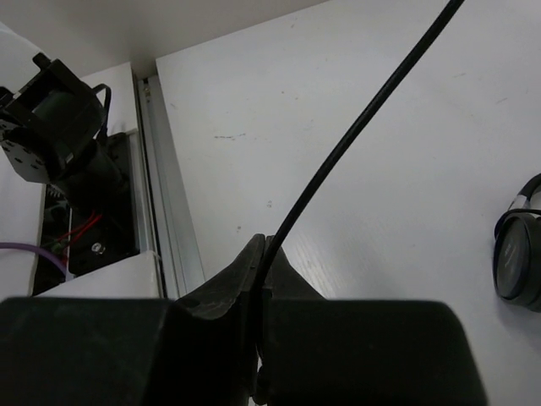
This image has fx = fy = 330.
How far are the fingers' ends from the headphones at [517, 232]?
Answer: The Euclidean distance from the gripper fingertips to the headphones at [517, 232] is 19.7 cm.
